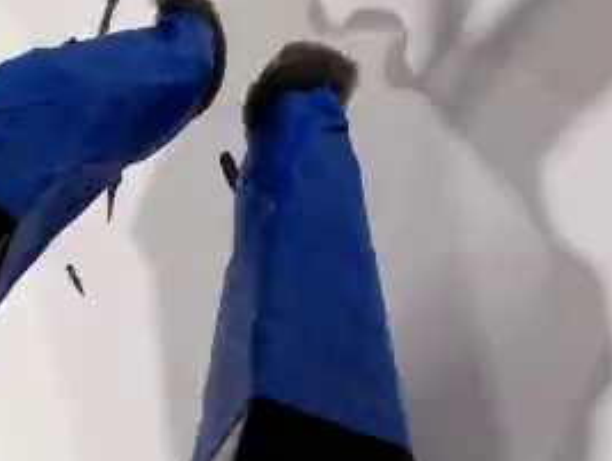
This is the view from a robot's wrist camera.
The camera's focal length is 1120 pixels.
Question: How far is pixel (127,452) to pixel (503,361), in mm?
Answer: ~78 mm

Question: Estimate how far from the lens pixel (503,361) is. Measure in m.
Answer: ~0.175 m

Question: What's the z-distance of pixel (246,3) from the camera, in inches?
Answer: ~7.0 in

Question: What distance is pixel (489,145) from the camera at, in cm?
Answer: ~16.7 cm

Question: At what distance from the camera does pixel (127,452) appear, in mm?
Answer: ~214 mm

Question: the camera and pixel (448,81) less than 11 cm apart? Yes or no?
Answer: no

